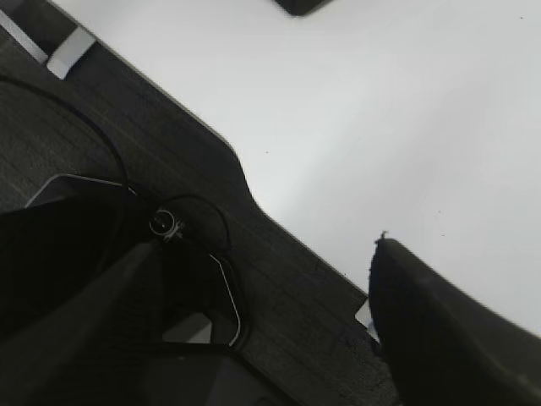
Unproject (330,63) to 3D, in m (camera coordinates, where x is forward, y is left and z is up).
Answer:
(0.304, -0.042, 0.091)

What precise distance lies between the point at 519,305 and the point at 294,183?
0.533 ft

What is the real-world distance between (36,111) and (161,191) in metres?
0.38

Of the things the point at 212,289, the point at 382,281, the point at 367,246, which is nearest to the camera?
the point at 382,281

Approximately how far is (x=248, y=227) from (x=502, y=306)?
29.60 inches

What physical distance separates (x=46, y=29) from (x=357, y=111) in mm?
1081

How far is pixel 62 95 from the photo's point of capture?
1.06 meters

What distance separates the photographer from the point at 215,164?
101.5cm

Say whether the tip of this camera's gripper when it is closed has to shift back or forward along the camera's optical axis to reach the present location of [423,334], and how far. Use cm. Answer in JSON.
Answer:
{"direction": "back", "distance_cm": 3.4}

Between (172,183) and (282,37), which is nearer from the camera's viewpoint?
(282,37)

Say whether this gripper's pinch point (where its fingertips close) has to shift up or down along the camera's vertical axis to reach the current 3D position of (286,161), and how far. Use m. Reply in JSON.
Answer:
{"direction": "up", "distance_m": 0.044}

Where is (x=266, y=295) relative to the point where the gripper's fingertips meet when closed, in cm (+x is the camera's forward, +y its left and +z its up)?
(84.4, 1.2, -22.5)

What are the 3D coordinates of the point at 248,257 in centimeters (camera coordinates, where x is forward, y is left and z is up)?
(97.9, 5.7, -16.5)

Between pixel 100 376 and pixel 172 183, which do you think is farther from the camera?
pixel 172 183

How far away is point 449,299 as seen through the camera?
87 mm

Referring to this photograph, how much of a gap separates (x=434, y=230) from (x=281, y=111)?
0.13 m

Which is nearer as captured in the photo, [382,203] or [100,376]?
[100,376]

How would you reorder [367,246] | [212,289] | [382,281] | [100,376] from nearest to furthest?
[100,376] → [382,281] → [367,246] → [212,289]

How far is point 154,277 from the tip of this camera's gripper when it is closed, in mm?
32

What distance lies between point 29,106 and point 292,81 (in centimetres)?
98.7

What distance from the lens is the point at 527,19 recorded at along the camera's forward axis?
0.999 ft

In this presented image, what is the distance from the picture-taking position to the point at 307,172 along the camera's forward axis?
0.29 m

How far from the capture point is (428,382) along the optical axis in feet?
0.28

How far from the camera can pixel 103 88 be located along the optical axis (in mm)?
1059

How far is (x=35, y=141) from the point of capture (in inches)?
40.78

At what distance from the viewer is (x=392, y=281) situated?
0.337ft

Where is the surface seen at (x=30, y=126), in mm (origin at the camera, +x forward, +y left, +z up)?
(1044, 603, 153)
